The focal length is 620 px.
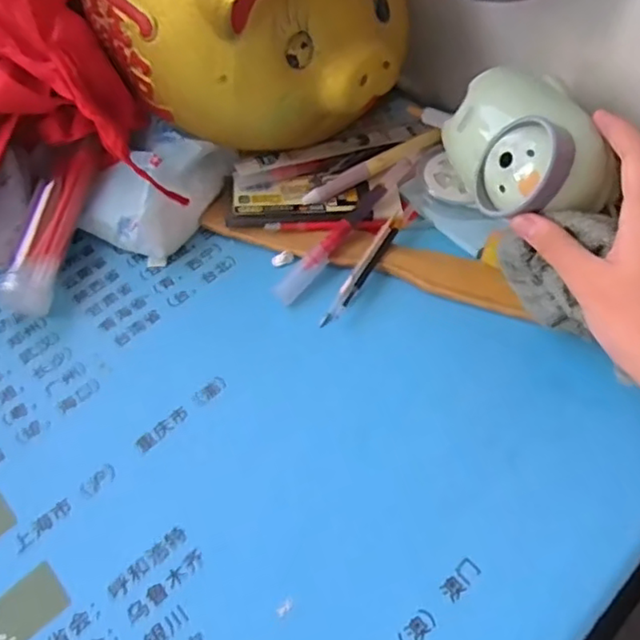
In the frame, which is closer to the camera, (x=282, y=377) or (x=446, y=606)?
(x=446, y=606)

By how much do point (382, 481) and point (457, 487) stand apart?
0.039 metres

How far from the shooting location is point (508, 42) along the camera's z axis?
0.407 metres

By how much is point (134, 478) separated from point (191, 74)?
23.4 centimetres

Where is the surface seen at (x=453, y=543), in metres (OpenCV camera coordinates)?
(0.066, 0.111, 0.308)

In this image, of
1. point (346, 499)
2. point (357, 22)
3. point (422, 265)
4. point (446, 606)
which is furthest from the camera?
point (422, 265)

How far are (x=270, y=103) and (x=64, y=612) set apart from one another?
0.966 ft

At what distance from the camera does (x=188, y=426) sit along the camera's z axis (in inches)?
13.77

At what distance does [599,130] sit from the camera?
0.330m

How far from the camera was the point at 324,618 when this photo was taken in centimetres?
29.2

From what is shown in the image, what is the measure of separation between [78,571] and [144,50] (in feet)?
0.961

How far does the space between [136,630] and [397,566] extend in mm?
127

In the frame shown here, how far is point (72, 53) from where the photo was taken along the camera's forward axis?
382 mm

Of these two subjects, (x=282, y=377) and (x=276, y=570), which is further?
(x=282, y=377)

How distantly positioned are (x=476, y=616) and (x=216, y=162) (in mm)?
322

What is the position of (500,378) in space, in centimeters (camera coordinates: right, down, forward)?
(10.2, 3.3, 35.1)

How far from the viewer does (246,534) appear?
315 millimetres

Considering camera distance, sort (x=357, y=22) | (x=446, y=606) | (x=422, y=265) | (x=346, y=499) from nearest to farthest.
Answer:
(x=446, y=606)
(x=346, y=499)
(x=357, y=22)
(x=422, y=265)

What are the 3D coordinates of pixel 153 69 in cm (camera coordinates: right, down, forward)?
(-10.1, -15.3, 37.8)

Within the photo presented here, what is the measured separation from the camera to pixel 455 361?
0.359 m

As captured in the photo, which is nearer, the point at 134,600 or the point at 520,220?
the point at 134,600

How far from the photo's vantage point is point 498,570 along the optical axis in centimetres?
30.0

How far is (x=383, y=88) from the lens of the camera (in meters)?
0.376
